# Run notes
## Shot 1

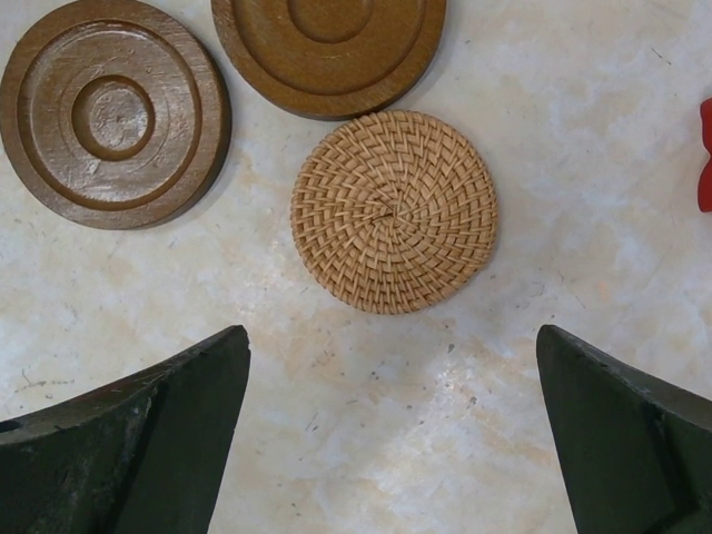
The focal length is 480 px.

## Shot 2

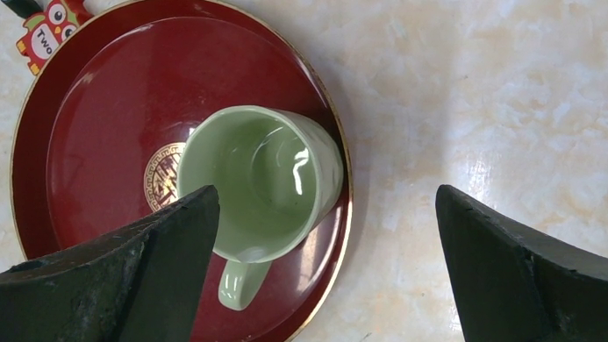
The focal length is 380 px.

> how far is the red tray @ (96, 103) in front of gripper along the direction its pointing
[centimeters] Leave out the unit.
16.1
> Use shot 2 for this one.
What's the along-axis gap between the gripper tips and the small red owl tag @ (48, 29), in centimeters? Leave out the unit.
20.4
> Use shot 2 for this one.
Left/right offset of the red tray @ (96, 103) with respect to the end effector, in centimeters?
left: 21.0
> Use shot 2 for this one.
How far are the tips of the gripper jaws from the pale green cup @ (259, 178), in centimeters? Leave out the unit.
15.8
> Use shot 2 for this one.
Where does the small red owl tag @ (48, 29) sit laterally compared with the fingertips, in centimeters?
left: 24.6
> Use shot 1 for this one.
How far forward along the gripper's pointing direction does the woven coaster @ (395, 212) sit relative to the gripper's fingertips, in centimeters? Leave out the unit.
9.1
